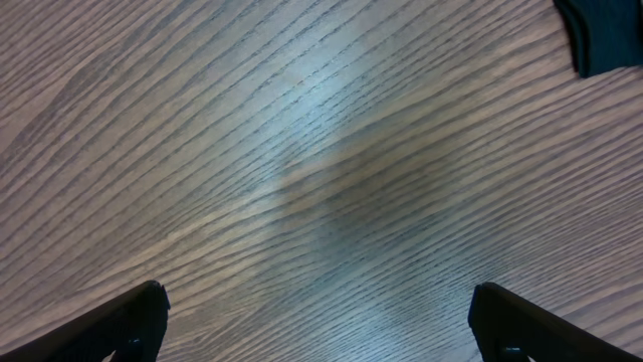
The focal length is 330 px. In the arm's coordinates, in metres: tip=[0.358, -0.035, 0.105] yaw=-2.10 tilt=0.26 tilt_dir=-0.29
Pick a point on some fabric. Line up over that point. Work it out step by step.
Fabric: pixel (601, 20)
Where the gripper would land: (330, 204)
Error right in the image ≈ 0.141 m
Error up in the image ≈ 0.105 m
Image right, in the arm's axes = (cos(yaw), sin(yaw)) = (cos(-2.10), sin(-2.10)) = (-0.505, -0.863)
Image up, in the arm's axes = (-sin(yaw), cos(yaw)) = (0.863, -0.505)
Move = error right × image right + error up × image up = 0.141 × (-0.505, -0.863) + 0.105 × (0.863, -0.505) = (0.019, -0.175) m
New position = tip + move = (0.358, -0.035) + (0.019, -0.175) = (0.377, -0.210) m
Distance to move = √(0.019² + (-0.175)²) = 0.176 m
Lined up already (within 0.02 m)? 0.176 ≥ 0.02, so no
